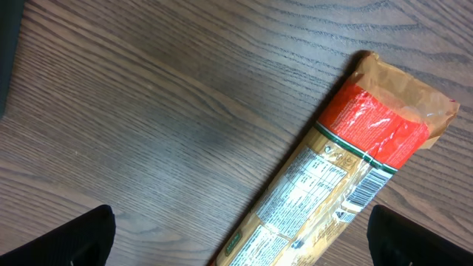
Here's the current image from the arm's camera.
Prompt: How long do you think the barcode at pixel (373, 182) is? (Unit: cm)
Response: 3.9

